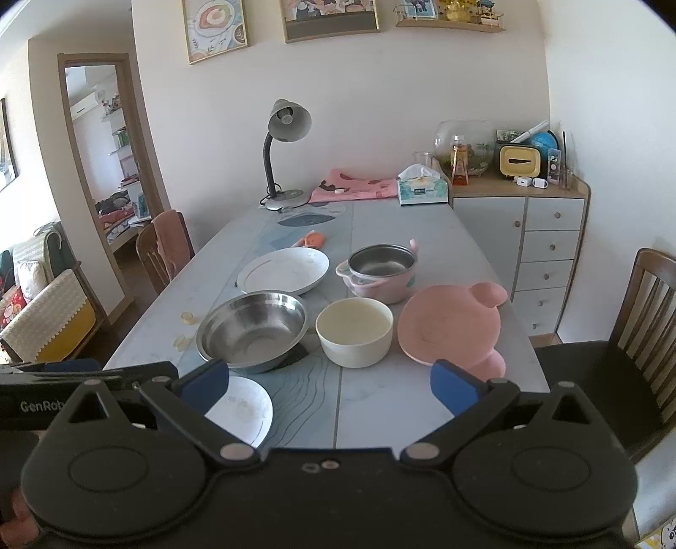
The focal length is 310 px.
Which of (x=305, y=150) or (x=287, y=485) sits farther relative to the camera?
(x=305, y=150)

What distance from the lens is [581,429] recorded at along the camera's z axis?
0.051 metres

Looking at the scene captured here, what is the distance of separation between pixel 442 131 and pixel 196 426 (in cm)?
127.8

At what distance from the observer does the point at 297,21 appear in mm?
918

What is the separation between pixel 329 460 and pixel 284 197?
120.0cm

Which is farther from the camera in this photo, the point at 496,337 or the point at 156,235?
the point at 156,235

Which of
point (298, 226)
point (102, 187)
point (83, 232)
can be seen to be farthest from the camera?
point (102, 187)

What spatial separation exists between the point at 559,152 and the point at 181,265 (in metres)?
1.730

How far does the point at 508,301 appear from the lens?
51.0 centimetres

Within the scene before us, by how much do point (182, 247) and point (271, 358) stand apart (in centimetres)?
118.3

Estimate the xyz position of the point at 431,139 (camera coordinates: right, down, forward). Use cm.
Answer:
(42.0, -62.5, 117.0)

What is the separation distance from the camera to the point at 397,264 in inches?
23.28

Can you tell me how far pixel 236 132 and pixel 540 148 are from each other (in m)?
1.298

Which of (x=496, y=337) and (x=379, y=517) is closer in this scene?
(x=379, y=517)

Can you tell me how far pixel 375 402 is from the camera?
38.9cm

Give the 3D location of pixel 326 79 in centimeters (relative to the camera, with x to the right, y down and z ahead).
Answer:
(-2.0, -84.6, 107.3)

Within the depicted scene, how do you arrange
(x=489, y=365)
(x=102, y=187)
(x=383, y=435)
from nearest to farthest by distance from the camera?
(x=383, y=435) → (x=489, y=365) → (x=102, y=187)

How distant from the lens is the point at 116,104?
228.1 centimetres

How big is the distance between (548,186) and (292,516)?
133.3cm

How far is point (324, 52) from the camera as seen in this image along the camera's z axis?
1007mm

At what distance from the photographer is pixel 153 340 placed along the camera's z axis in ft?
1.854

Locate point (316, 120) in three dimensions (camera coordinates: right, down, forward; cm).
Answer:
(-6.3, -69.3, 117.7)

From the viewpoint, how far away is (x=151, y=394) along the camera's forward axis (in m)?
0.074
